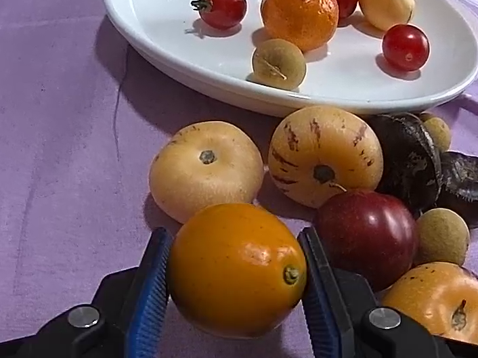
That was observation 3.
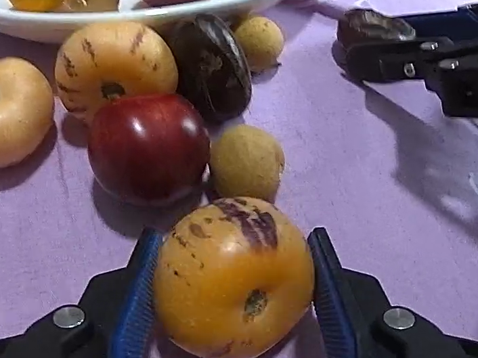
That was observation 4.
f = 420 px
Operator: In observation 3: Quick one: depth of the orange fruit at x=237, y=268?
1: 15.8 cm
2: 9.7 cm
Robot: 2: 9.7 cm
